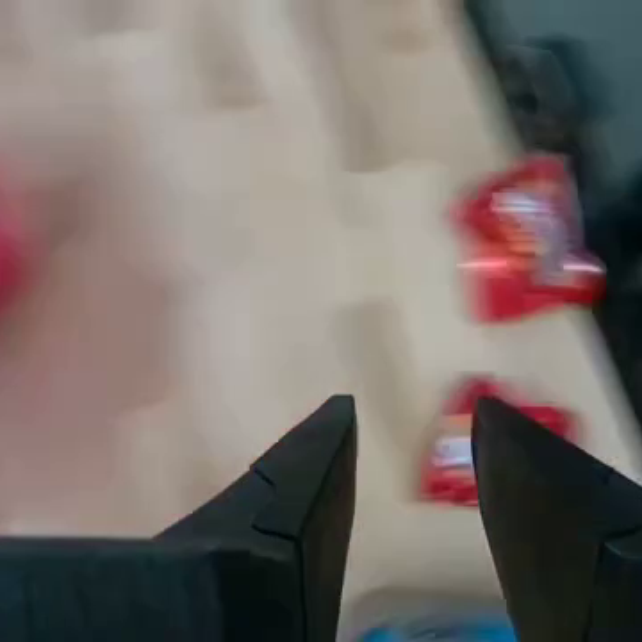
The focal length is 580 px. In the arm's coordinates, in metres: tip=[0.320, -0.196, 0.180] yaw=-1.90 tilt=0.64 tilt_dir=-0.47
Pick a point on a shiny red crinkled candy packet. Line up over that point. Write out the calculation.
Shiny red crinkled candy packet: at (532, 270)
Where the gripper would land: (350, 470)
Gap right in the image: about 0.096 m
Gap up in the image: about 0.105 m
Image right, in the arm's axes = (cos(yaw), sin(yaw)) = (cos(-1.90), sin(-1.90)) = (-0.323, -0.946)
Image up, in the arm's axes = (-sin(yaw), cos(yaw)) = (0.946, -0.323)
Move = gap right * image right + gap up * image up = 0.096 * (-0.323, -0.946) + 0.105 * (0.946, -0.323) = (0.068, -0.125) m
New position = tip + move = (0.320, -0.196) + (0.068, -0.125) = (0.388, -0.321) m
Length of the move = sqrt(0.068^2 + (-0.125)^2) = 0.142 m
Lined up before moving (within 0.02 m)? 0.142 >= 0.02, so no
